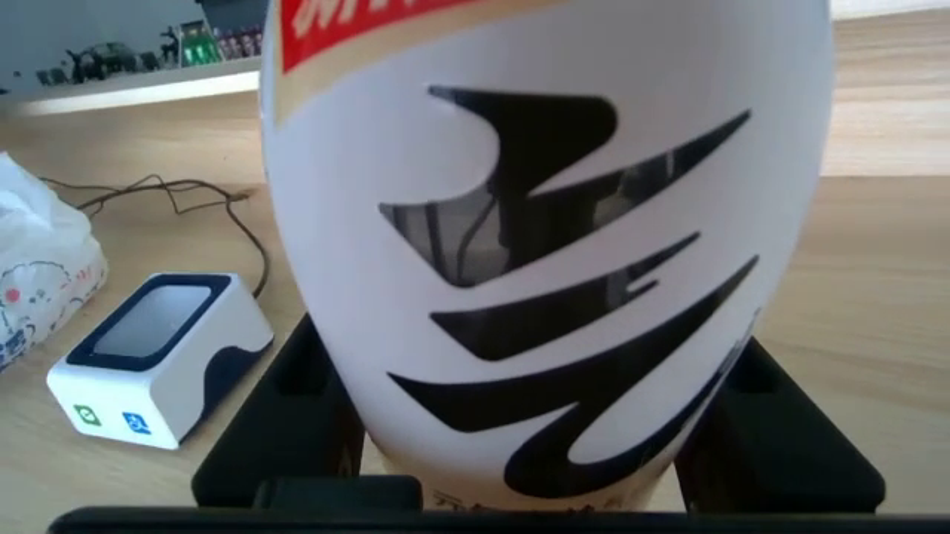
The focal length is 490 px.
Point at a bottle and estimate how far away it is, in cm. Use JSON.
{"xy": [542, 156], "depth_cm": 5.0}
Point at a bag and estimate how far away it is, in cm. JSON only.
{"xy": [51, 252], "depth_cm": 45.1}
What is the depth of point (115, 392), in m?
0.294
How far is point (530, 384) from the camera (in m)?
0.063
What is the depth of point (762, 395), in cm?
7.9
